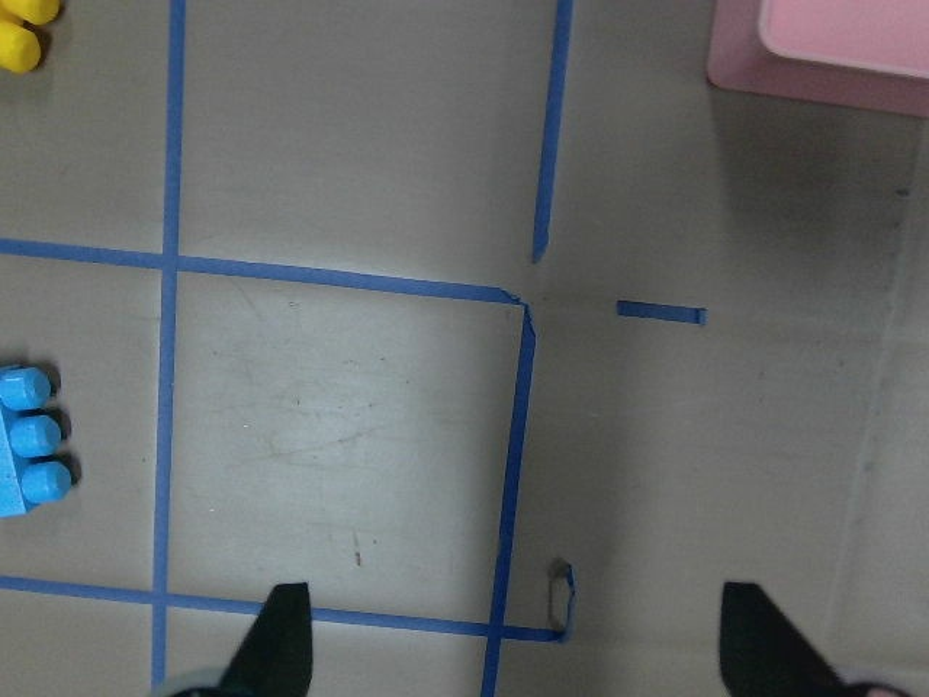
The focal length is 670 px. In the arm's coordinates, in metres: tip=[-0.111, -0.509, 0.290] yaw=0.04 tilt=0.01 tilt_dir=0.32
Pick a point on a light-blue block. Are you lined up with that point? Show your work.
Light-blue block: at (31, 434)
Going straight down, the gripper lands at: (485, 388)
Error right in the picture ≈ -0.293 m
Error up in the picture ≈ -0.020 m
Picture right, in the arm's axes = (cos(yaw), sin(yaw)) = (cos(0.04), sin(0.04)) = (0.999, 0.040)
Picture up, in the arm's axes = (-sin(yaw), cos(yaw)) = (-0.040, 0.999)
Move = error right · picture right + error up · picture up = -0.293 · (0.999, 0.040) + (-0.020) · (-0.040, 0.999) = (-0.292, -0.032) m
Target = tip + move = (-0.111, -0.509) + (-0.292, -0.032) = (-0.403, -0.541) m
Length of the move = √((-0.292)² + (-0.032)²) = 0.294 m
Lined up (within 0.02 m)? 0.294 ≥ 0.02, so no
